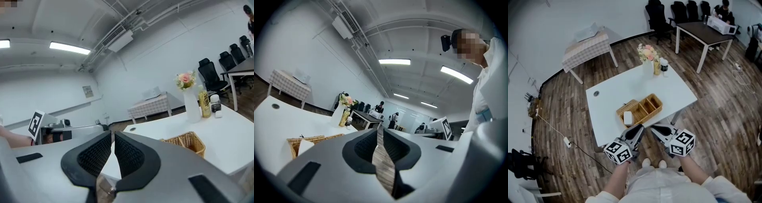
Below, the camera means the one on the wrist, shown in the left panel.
Operator: Find the depth of the surface at x=42, y=110. (in meters) Roughly is fine. Return JSON.
Robot: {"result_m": 1.5}
Operator: The surface at x=61, y=52 vs the surface at x=88, y=68, which is nearer the lens? Return JSON.
Robot: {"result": "surface at x=61, y=52"}
Operator: hey which is further back, the surface at x=149, y=101 or the surface at x=69, y=146
Return JSON.
Robot: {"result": "surface at x=149, y=101"}
